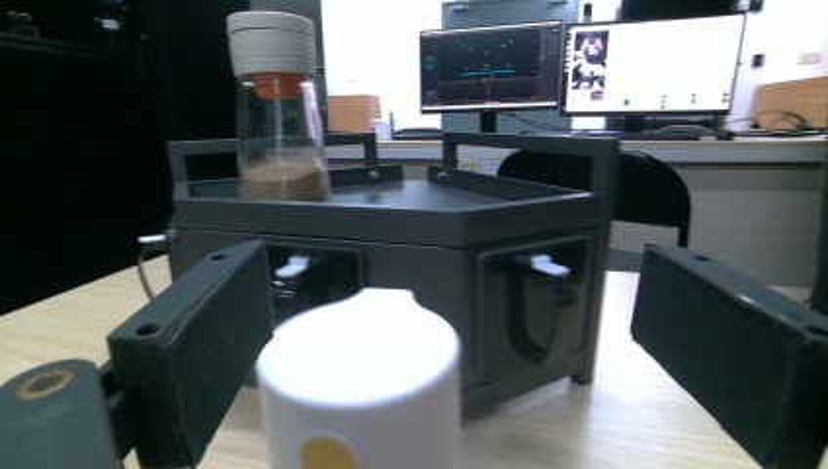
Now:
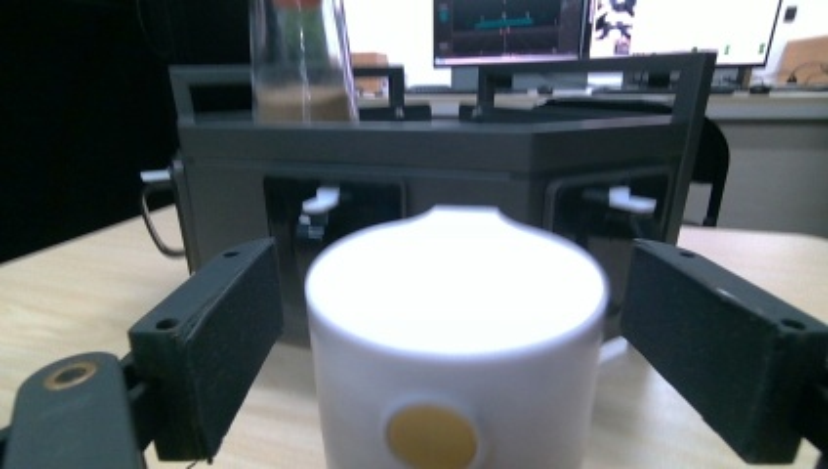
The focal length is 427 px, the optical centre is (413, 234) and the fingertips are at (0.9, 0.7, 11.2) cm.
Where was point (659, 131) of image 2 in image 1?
[576, 206]
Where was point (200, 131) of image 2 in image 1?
[192, 203]
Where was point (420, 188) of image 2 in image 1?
[376, 254]
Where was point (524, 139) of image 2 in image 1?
[456, 217]
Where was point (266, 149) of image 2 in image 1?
[248, 221]
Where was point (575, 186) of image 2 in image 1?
[503, 254]
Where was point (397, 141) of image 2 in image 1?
[357, 217]
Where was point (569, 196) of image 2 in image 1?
[500, 260]
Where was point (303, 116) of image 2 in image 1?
[281, 190]
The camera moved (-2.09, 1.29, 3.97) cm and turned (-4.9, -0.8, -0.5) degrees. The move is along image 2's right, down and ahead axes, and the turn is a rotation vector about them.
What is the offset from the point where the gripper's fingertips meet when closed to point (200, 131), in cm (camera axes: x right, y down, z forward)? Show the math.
Match in image 1: (192, 203)
Lens distortion: small
Without the rotation = (192, 203) rotated by (4.9, 0.8, 0.5) degrees = (198, 164)
Parallax in y = 164 − 131 = 33 px
Pixels from centre = 164 − 234 = -70 px
Depth = (focal length × move down − pixels from centre × move ahead) ÷ parallax = (427 × 1.29 − (-70) × 3.97) ÷ 33 = (550.83 − (-277.9)) ÷ 33 = 828.73 ÷ 33 = 25.1 cm
Right of the camera = (x − centre x) × depth ÷ focal length = (200 − 413) × 25.1 ÷ 427 = -12.5 cm
Down from the camera = (y − centre y) × depth ÷ focal length = (131 − 234) × 25.1 ÷ 427 = -6.1 cm
Offset = (right, down, depth) − fingertips = (-12.5, -6.1, 25.1) − (0.9, 0.7, 11.2) = (-13.4, -6.8, 13.9) cm
If I closed now, would that point be between the fingertips? no
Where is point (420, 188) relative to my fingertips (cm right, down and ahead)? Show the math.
Match in image 1: (376, 254)
Lens distortion: small
Without the rotation = (376, 254) rotated by (4.9, 0.8, 0.5) degrees = (382, 217)
Parallax in x = 382 − 420 = -38 px
Pixels from centre = 382 − 413 = -31 px
Depth = (focal length × move right − pixels from centre × move ahead) ÷ parallax = (427 × (-2.09) − (-31) × 3.97) ÷ (-38) = (-892.43 − (-123.07)) ÷ (-38) = -769.36 ÷ (-38) = 20.2 cm
Right of the camera = (x − centre x) × depth ÷ focal length = (420 − 413) × 20.2 ÷ 427 = 0.3 cm
Down from the camera = (y − centre y) × depth ÷ focal length = (188 − 234) × 20.2 ÷ 427 = -2.2 cm
Offset = (right, down, depth) − fingertips = (0.3, -2.2, 20.2) − (0.9, 0.7, 11.2) = (-0.6, -2.9, 9.0) cm
If I closed now, would that point be between the fingertips? no
